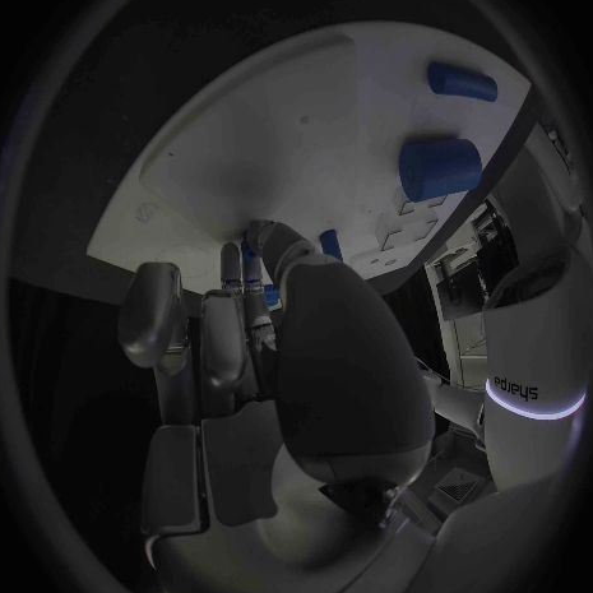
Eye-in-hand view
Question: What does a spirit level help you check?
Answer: Whether a surface is level or plumb

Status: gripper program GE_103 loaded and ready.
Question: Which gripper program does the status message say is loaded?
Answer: The loaded gripper program is GE_103.

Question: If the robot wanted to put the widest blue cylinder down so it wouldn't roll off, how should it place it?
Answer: Upright on a flat end

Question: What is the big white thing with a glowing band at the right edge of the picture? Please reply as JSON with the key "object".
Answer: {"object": "robot arm"}

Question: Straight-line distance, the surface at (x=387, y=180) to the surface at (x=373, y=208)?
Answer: roughly 3.2cm

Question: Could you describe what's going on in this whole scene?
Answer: A robotic hand with grey padded fingers reaches toward a pale tabletop, seen through a round, dark-edged fisheye view. Several blue pieces, including some cylinders, sit on the table. A white robot arm with a glowing ring stands to the right.

